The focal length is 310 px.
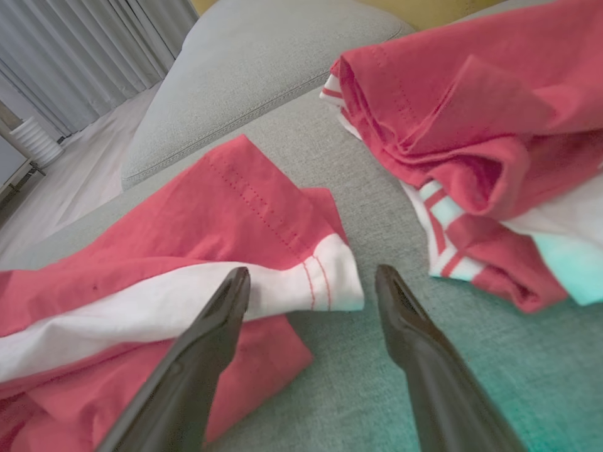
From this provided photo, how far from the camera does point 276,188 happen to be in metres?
0.12

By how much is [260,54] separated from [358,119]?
46.0 centimetres

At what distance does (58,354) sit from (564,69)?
0.25m

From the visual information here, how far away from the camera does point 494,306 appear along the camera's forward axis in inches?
3.94

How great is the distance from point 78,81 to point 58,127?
0.56m

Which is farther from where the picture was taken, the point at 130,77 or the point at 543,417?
the point at 130,77

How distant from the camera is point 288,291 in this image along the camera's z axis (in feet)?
0.34

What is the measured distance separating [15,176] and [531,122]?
313.1 centimetres

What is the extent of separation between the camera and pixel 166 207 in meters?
0.14

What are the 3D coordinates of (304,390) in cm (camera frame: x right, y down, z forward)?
(0.1, 5.9, 10.6)

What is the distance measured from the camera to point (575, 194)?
98mm

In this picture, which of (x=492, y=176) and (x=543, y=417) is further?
(x=492, y=176)

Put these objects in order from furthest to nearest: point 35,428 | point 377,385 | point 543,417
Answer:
1. point 35,428
2. point 377,385
3. point 543,417

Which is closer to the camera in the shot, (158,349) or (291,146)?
(158,349)

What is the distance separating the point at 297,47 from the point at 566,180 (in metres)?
0.50

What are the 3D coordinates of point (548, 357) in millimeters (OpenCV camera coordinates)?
(73, 39, 85)

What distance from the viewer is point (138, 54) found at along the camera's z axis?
121.73 inches

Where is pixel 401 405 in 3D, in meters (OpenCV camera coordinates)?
(0.031, 0.056, 0.091)

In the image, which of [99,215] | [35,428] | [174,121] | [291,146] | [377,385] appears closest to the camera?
[377,385]

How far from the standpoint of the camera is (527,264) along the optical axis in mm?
90

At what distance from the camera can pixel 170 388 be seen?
0.06 metres

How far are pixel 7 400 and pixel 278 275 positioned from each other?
144 millimetres

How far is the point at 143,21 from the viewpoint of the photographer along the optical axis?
295.2 centimetres
